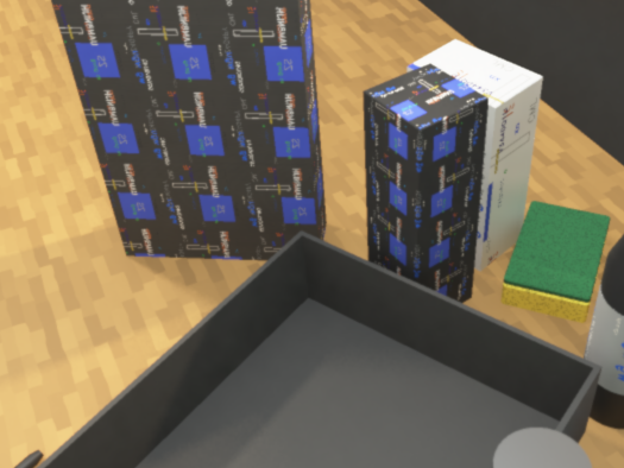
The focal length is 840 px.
Quick one: depth of the sponge near [555, 261]?
Options: 70 cm | 101 cm | 49 cm | 34 cm
Answer: 70 cm
How far is point [35, 73] from the box near [424, 177]?
Options: 117 cm | 64 cm | 213 cm
Answer: 64 cm
Camera-wise, point [35, 73] or the box near [424, 177], which is closer?
Options: the box near [424, 177] | point [35, 73]
Answer: the box near [424, 177]
i need the depth for point [199, 124]
Options: 68 cm | 128 cm
Answer: 68 cm
Report the depth difference of point [351, 132] with respect to point [65, 431].
Options: 15 cm | 28 cm
Answer: 28 cm
